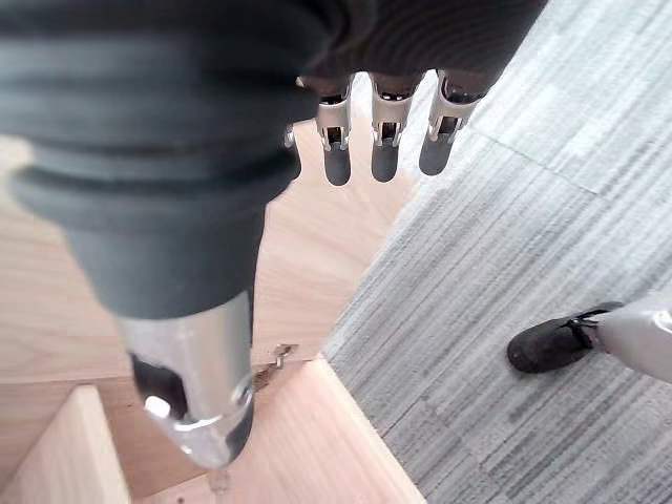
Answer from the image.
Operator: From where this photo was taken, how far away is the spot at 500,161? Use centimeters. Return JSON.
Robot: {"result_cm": 60.4}
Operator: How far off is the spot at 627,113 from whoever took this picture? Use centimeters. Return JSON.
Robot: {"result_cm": 52.8}
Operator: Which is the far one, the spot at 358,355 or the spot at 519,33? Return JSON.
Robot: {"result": "spot at 358,355"}
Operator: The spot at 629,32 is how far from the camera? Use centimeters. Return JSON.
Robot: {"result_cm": 54.7}
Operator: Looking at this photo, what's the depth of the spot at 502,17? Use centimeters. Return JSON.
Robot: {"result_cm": 6.7}
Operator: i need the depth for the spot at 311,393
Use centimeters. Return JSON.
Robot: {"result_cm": 54.3}
